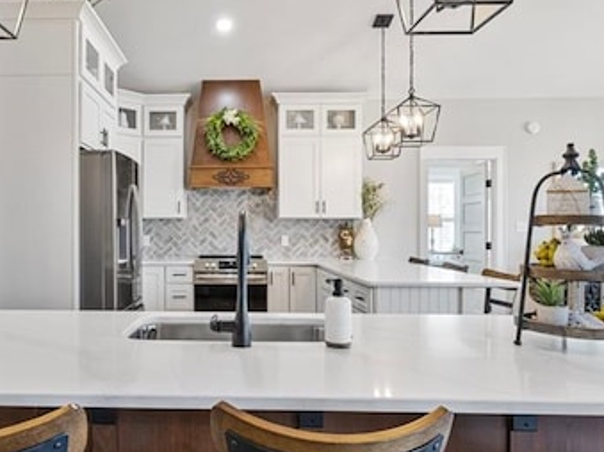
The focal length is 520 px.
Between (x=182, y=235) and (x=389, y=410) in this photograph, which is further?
(x=182, y=235)

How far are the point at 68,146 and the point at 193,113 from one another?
2.78 meters

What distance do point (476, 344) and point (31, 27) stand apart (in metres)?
3.03

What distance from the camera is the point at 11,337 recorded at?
1.61 m

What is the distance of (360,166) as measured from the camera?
19.1 ft

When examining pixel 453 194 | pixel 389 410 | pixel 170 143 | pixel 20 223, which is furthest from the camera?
pixel 453 194

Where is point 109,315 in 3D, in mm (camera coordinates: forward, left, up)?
(2086, 811, -379)

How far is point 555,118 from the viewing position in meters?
6.55

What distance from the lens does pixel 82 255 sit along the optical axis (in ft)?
10.5

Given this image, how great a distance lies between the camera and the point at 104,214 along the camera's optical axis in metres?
3.21

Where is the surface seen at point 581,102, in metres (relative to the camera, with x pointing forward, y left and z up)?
(6.61, -3.11, 1.41)

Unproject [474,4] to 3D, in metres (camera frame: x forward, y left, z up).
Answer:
(1.60, -0.48, 0.63)

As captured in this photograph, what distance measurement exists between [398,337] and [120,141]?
404 centimetres

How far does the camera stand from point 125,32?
181 inches

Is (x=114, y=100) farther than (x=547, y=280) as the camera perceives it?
Yes

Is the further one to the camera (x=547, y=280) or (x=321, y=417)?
(x=547, y=280)

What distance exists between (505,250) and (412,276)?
10.2ft

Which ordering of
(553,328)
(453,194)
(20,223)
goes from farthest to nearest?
(453,194) > (20,223) > (553,328)

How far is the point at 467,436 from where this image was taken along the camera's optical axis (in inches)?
55.4

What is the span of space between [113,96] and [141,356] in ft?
11.0

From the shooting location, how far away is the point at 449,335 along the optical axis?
1.91 meters

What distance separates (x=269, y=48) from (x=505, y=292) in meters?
3.06

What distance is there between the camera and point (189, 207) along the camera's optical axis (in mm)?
5849
